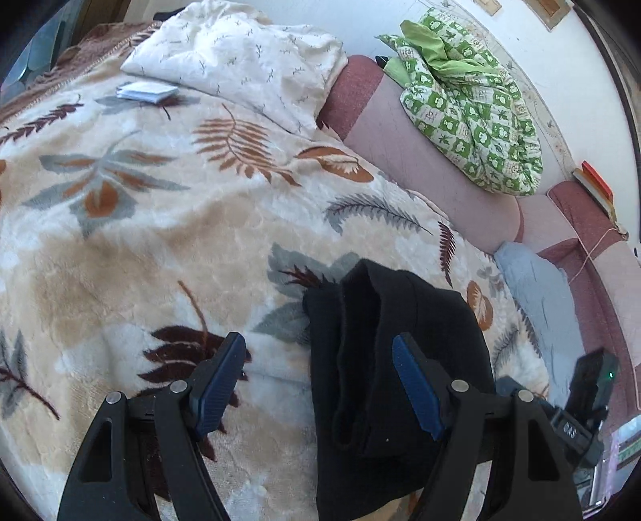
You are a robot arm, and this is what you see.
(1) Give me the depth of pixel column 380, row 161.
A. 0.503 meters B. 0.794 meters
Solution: A
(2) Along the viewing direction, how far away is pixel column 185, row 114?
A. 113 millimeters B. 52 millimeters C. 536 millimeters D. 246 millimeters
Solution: D
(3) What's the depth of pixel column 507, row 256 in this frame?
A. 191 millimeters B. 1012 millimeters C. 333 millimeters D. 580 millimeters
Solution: D
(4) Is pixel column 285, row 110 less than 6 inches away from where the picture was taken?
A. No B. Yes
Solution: A
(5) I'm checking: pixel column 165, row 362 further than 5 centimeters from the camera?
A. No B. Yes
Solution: B
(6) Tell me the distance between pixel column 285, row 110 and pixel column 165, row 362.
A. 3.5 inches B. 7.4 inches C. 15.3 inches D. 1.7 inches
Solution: C
